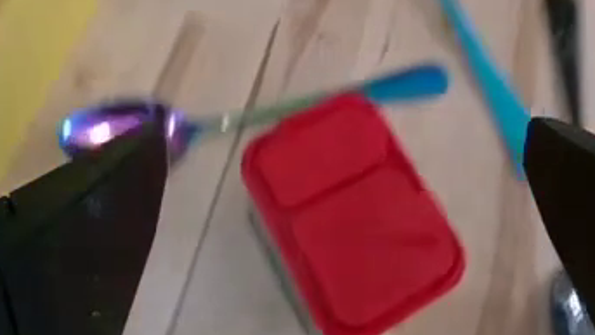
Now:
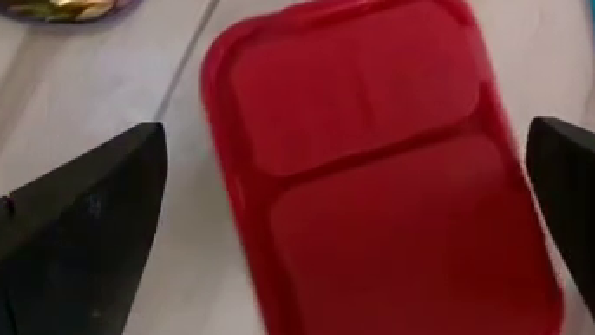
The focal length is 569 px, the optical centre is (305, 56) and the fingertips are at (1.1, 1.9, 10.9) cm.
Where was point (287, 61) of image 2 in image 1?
[281, 150]
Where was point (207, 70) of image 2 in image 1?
[240, 163]
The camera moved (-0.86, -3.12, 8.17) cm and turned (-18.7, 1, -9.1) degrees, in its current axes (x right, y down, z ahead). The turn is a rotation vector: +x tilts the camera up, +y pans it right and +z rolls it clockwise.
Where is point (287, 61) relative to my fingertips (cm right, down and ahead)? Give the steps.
Match in image 1: (281, 150)
Lens distortion: small
Corrected for the turn = (281, 150) rotated by (18.7, -1, 9.1) degrees = (271, -42)
Shift in y = -42 - 61 = -103 px
Pixels from centre = -42 - 56 = -98 px
Depth = (focal length * move down - pixels from centre * move ahead) / shift = (569 * (-3.12) - (-98) * 8.17) / (-103) = (-1775.28 - (-800.66)) / (-103) = -974.62 / (-103) = 9.5 cm
Right of the camera = (x - centre x) * depth / focal length = (287 - 305) * 9.5 / 569 = -0.3 cm
Down from the camera = (y - centre y) * depth / focal length = (61 - 56) * 9.5 / 569 = 0.1 cm
Offset = (right, down, depth) - fingertips = (-0.3, 0.1, 9.5) - (1.1, 1.9, 10.9) = (-1.4, -1.8, -1.4) cm
Would closing now pinch that exact spot? no
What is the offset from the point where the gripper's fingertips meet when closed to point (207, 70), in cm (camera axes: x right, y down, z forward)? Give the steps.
Match in image 1: (240, 163)
Lens distortion: small
Corrected for the turn = (240, 163) rotated by (18.7, -1, 9.1) degrees = (229, -36)
Shift in y = -36 - 70 = -106 px
Pixels from centre = -36 - 56 = -92 px
Depth = (focal length * move down - pixels from centre * move ahead) / shift = (569 * (-3.12) - (-92) * 8.17) / (-106) = (-1775.28 - (-751.64)) / (-106) = -1023.64 / (-106) = 9.7 cm
Right of the camera = (x - centre x) * depth / focal length = (207 - 305) * 9.7 / 569 = -1.7 cm
Down from the camera = (y - centre y) * depth / focal length = (70 - 56) * 9.7 / 569 = 0.2 cm
Offset = (right, down, depth) - fingertips = (-1.7, 0.2, 9.7) - (1.1, 1.9, 10.9) = (-2.8, -1.7, -1.2) cm
Would closing now pinch that exact spot? no
